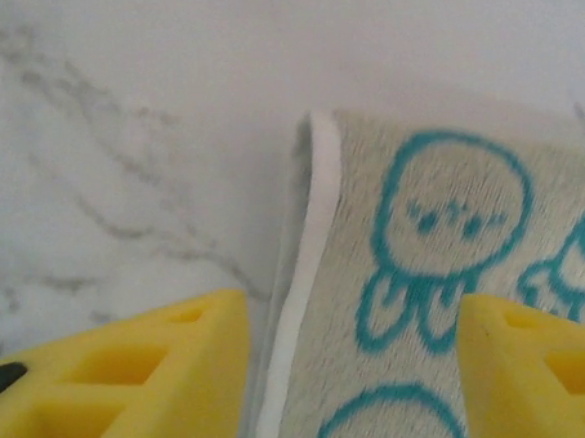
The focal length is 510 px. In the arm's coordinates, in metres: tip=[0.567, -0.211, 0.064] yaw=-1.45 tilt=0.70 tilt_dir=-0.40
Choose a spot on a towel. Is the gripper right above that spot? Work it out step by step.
Towel: at (373, 414)
Where the gripper would land: (289, 281)
Gap right in the picture ~ 0.025 m
Gap up in the picture ~ -0.039 m
Picture right, in the arm's axes = (cos(yaw), sin(yaw)) = (cos(-1.45), sin(-1.45)) = (0.121, -0.993)
Picture up, in the arm's axes = (-sin(yaw), cos(yaw)) = (0.993, 0.121)
Move = gap right * picture right + gap up * picture up = 0.025 * (0.121, -0.993) + (-0.039) * (0.993, 0.121) = (-0.036, -0.030) m
New position = tip + move = (0.567, -0.211) + (-0.036, -0.030) = (0.531, -0.241) m
Distance to move = sqrt((-0.036)**2 + (-0.030)**2) = 0.047 m
Lined up (within 0.02 m)? 0.047 >= 0.02, so no
